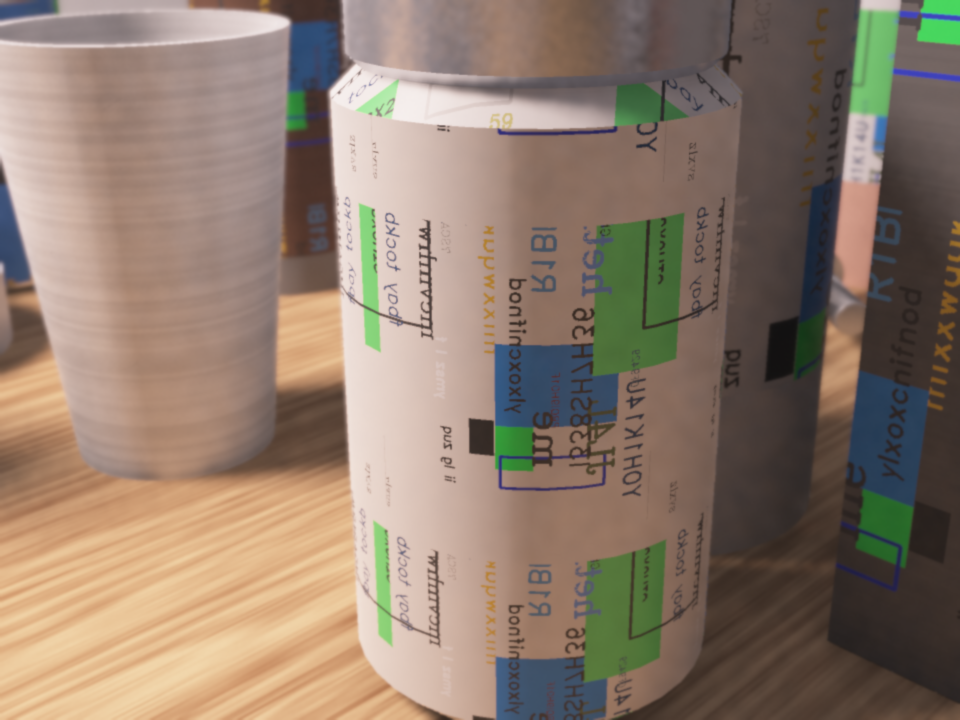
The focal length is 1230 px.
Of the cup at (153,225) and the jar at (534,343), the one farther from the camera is the cup.
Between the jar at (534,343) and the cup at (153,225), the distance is 133 mm.
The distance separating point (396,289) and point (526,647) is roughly 66 mm.
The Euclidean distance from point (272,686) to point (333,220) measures 245 mm.
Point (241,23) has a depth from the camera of 330 mm.
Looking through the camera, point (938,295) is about 213 mm away.
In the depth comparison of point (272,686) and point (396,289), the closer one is point (396,289).
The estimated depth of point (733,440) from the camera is 273 mm.
